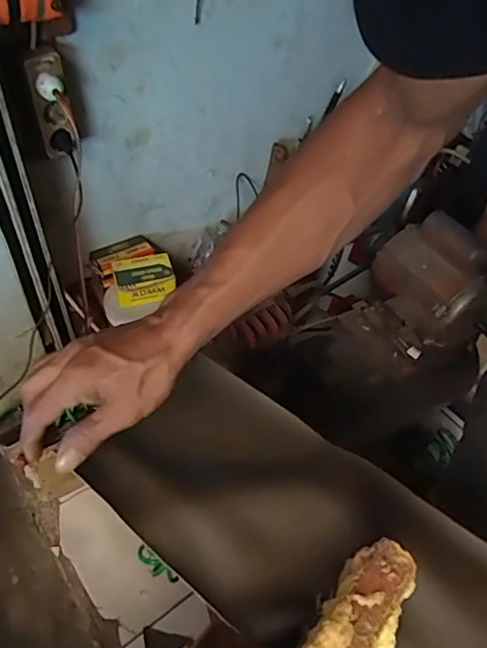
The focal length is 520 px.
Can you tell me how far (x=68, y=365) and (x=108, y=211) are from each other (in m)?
0.71

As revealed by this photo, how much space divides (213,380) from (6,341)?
56.2cm

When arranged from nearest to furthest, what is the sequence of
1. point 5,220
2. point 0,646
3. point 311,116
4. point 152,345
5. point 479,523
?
point 152,345
point 479,523
point 5,220
point 0,646
point 311,116

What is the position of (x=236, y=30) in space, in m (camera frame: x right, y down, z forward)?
(-0.014, -0.536, 0.949)

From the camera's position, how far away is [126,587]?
949mm

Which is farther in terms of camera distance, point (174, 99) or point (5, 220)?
point (174, 99)

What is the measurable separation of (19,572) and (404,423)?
78.4 cm

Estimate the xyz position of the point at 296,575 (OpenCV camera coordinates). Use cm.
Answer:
(3.7, 18.0, 37.1)

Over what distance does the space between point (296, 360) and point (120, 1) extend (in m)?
0.62

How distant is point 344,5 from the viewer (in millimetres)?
1079

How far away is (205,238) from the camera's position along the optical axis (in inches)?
47.12

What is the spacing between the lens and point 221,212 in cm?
121.3

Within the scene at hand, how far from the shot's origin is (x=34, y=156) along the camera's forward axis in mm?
822

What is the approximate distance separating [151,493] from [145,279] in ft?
2.15

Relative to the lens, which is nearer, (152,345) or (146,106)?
(152,345)

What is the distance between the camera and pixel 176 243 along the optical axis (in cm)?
118.1

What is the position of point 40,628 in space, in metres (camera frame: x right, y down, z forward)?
(-0.363, 0.544, 0.913)

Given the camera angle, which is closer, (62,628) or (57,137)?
(57,137)

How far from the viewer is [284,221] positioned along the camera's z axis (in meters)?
0.38

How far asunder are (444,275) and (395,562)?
1.921ft

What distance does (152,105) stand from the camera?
932 mm

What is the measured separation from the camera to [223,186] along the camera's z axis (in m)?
1.18

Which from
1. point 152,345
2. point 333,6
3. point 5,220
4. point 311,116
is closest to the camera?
point 152,345
